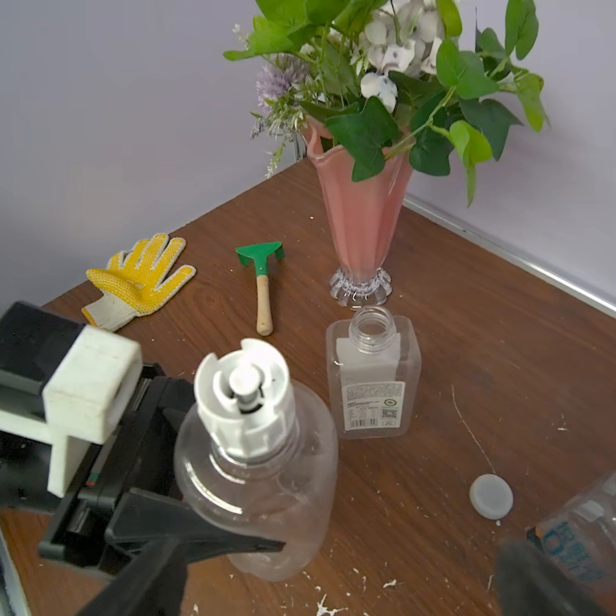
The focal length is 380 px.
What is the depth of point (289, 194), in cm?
74.6
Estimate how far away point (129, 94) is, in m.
0.582
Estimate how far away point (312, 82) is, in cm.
35.8
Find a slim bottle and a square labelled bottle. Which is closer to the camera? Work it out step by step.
Slim bottle: pixel (256, 444), depth ≈ 13.5 cm
Square labelled bottle: pixel (374, 356), depth ≈ 34.1 cm
Compare the depths: 13.5 < 34.1
Closer to the camera: slim bottle
